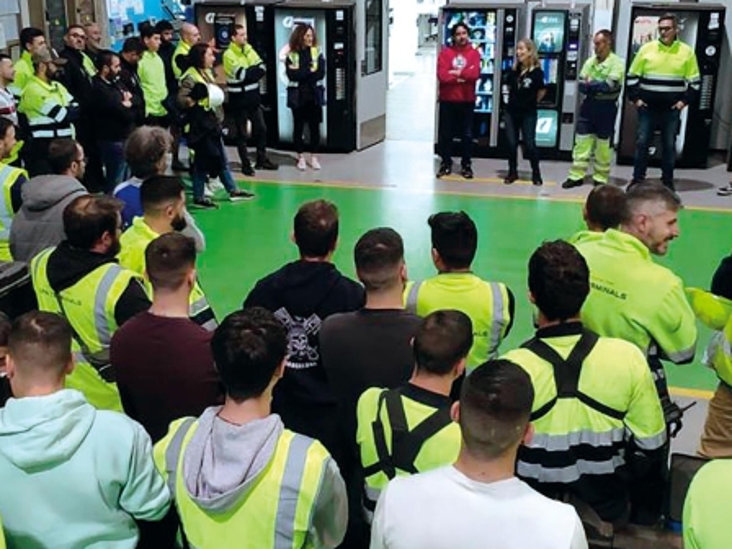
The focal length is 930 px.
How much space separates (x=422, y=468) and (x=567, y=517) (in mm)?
606

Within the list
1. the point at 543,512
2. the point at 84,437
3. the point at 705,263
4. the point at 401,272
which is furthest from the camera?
the point at 705,263

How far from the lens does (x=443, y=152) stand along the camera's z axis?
10.8 meters

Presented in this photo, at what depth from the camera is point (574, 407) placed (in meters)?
2.92

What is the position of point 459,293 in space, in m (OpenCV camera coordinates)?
(0.35, 0.07, 3.52)

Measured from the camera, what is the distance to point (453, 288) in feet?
11.6

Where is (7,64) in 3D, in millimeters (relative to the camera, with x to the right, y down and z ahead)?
(-3015, -1765, 7717)

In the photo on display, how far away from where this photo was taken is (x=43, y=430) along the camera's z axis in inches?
98.6

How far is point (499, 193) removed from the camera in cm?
1015

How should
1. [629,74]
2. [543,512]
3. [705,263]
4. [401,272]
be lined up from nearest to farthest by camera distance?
[543,512], [401,272], [705,263], [629,74]

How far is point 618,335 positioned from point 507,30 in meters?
8.10

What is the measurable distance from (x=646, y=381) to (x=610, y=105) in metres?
7.58

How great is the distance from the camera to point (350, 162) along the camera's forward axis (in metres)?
11.5

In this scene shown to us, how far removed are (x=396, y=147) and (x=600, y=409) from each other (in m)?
9.59

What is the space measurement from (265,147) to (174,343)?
8570 mm

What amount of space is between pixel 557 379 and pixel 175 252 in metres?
1.39

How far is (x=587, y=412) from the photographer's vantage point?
2.92 metres

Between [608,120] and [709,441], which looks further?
[608,120]

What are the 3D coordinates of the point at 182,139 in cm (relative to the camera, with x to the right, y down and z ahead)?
(-210, -154, 1058)

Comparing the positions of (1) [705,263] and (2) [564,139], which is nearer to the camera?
(1) [705,263]

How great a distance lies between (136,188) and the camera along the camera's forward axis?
5.60m

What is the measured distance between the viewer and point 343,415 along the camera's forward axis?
3.27 m

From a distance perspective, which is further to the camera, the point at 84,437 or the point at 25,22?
the point at 25,22
